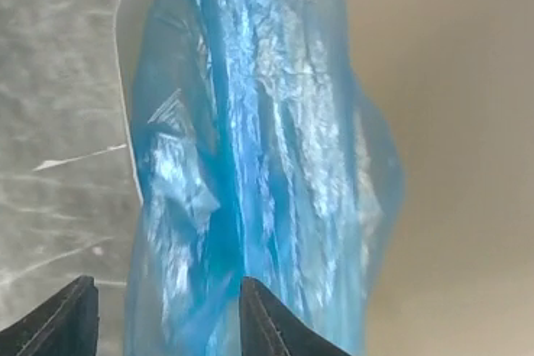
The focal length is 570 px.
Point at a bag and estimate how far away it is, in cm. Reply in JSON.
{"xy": [256, 167], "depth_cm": 21.1}
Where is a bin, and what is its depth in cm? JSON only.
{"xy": [481, 167], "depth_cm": 30.4}
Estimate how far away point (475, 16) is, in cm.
27.9
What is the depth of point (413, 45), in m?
0.308
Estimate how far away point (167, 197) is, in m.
0.206
